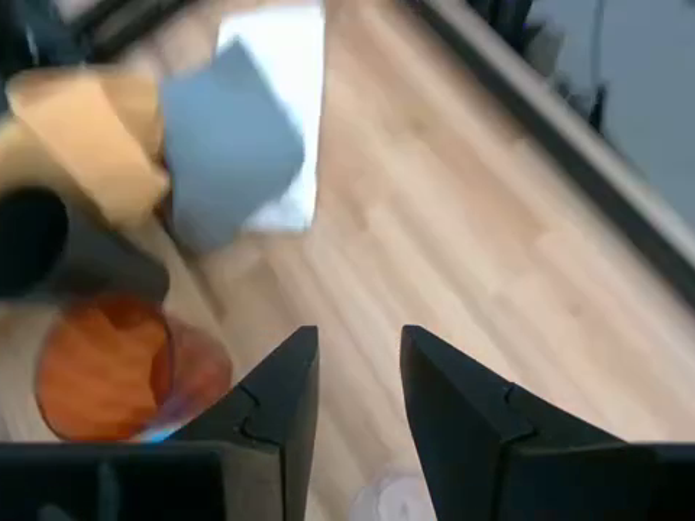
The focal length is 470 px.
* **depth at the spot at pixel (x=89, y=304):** 285 mm
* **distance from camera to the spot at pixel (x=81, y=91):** 297 mm
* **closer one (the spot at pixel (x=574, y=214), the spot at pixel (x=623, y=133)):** The spot at pixel (x=574, y=214)
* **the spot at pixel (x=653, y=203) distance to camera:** 381 mm
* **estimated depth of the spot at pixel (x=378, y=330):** 394 mm
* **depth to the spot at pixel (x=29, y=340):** 402 mm
